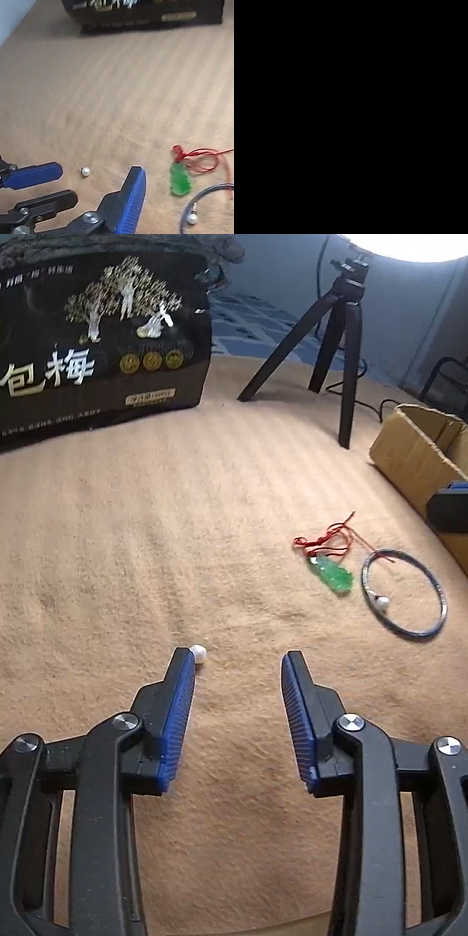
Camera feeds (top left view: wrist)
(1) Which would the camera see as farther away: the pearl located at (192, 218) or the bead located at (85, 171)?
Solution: the bead
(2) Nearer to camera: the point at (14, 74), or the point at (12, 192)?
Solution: the point at (12, 192)
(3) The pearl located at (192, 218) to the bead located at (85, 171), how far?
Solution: roughly 0.118 meters
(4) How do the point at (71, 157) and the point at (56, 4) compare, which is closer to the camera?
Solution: the point at (71, 157)
